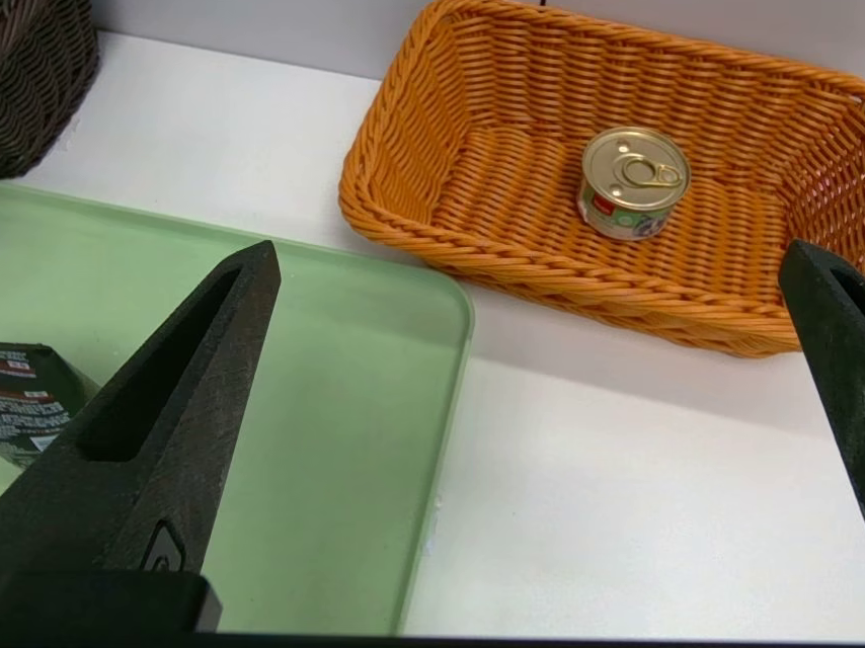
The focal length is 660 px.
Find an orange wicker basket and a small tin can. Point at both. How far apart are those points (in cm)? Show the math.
Orange wicker basket: pixel (517, 76), depth ~ 44.5 cm
Small tin can: pixel (633, 160), depth ~ 40.9 cm
Difference across the image ~ 9.5 cm
Depth difference = 44.5 - 40.9 = 3.6 cm
Total distance = sqrt(difference across the image**2 + depth difference**2) = sqrt(9.5**2 + 3.6**2) = 10.2 cm
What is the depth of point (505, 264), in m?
0.32
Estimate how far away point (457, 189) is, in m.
0.43
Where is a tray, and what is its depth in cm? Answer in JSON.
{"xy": [34, 266], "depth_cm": 40.0}
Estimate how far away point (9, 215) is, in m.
0.42
